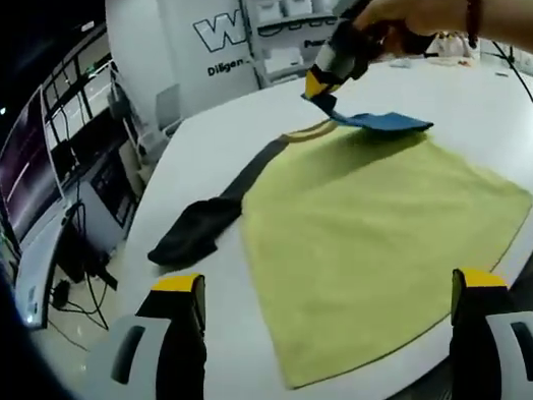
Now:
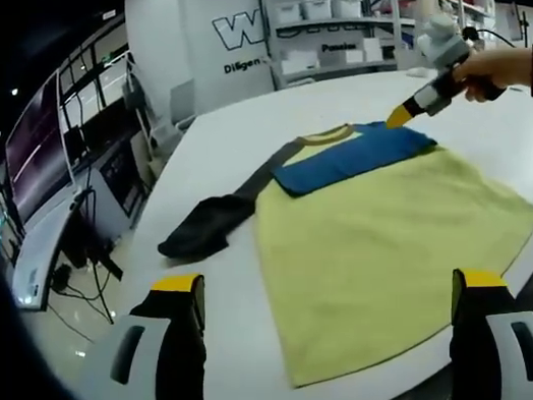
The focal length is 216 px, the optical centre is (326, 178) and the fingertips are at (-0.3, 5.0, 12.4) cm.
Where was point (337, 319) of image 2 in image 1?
[330, 317]
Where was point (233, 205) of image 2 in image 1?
[220, 208]
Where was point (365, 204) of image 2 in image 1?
[355, 198]
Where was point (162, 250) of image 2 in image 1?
[152, 259]
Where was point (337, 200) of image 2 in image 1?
[325, 196]
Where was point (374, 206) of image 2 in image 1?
[364, 200]
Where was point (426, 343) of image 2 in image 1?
[423, 337]
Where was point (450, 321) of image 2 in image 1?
[447, 312]
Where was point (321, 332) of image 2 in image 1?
[315, 331]
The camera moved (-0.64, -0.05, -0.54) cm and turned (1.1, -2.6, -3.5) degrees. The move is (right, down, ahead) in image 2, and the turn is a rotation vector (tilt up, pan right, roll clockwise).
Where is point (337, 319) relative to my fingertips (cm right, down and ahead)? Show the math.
Same point in image 1: (330, 317)
Lens distortion: too large to triangulate
Depth ≈ 16.5 cm
Right of the camera ≈ 1.0 cm
Down from the camera ≈ 12.7 cm
From the fingertips = (right, down, depth) − fingertips = (1.0, 12.7, 16.5) − (-0.3, 5.0, 12.4) = (1.3, 7.7, 4.1) cm
Would closing now pinch that exact spot? no
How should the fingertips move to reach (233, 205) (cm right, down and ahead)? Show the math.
Same point in image 1: (220, 208)
Lens distortion: too large to triangulate
Depth ≈ 29.3 cm
Right of the camera ≈ -13.6 cm
Down from the camera ≈ 3.9 cm
From the fingertips = (right, down, depth) − fingertips = (-13.6, 3.9, 29.3) − (-0.3, 5.0, 12.4) = (-13.3, -1.1, 16.9) cm
Would closing now pinch that exact spot? no
